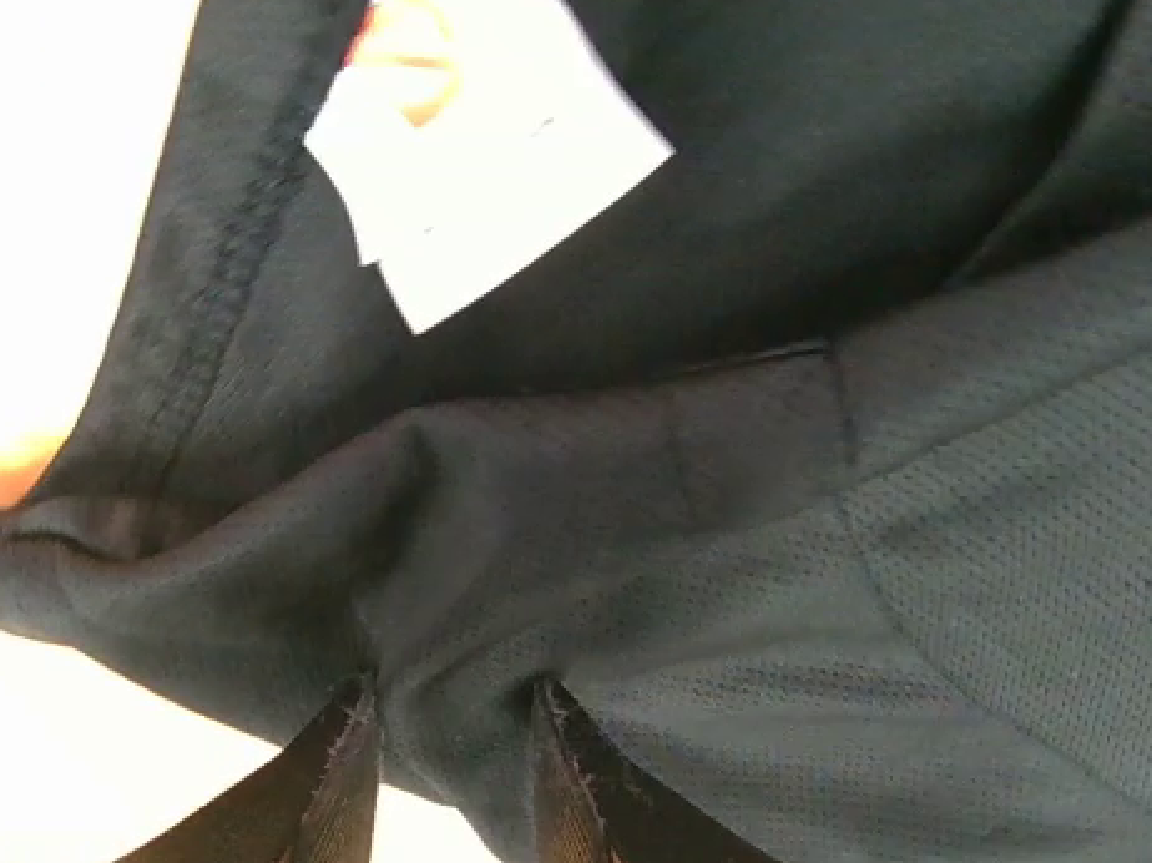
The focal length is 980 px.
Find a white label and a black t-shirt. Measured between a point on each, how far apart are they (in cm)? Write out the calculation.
White label: pixel (482, 155), depth ≈ 9.9 cm
Black t-shirt: pixel (893, 542), depth ≈ 11.1 cm
Gap in the image plane ≈ 6.2 cm
Depth gap = 11.1 − 9.9 = 1.2 cm
Total distance = √(gap in the image plane² + depth gap²) = √(6.2² + 1.2²) = 6.3 cm
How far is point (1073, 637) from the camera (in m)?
0.11
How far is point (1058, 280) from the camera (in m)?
0.10
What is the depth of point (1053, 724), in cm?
12.3
